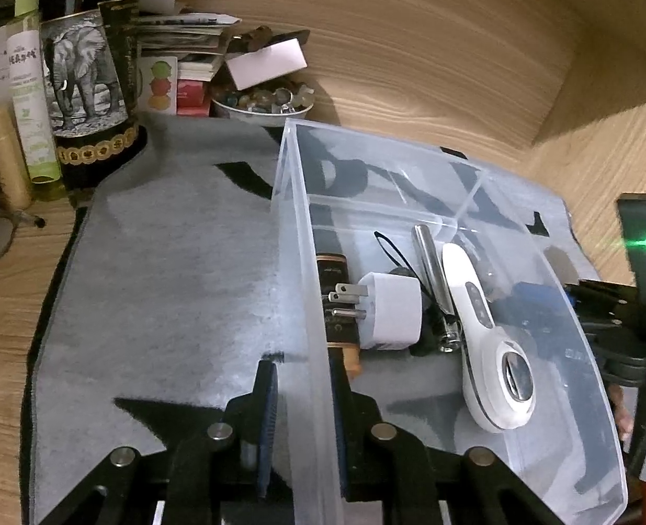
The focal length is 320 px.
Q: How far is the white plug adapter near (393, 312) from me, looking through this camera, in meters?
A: around 0.161 m
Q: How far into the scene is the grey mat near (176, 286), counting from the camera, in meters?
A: around 0.158 m
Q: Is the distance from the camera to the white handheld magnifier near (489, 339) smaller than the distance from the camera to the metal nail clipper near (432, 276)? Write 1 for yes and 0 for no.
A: 1
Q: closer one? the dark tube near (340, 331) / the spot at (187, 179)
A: the dark tube near (340, 331)
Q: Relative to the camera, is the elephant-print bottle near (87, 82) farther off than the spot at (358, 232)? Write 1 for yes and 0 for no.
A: 0
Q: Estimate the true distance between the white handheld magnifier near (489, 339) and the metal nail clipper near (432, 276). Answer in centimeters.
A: around 5.6 cm
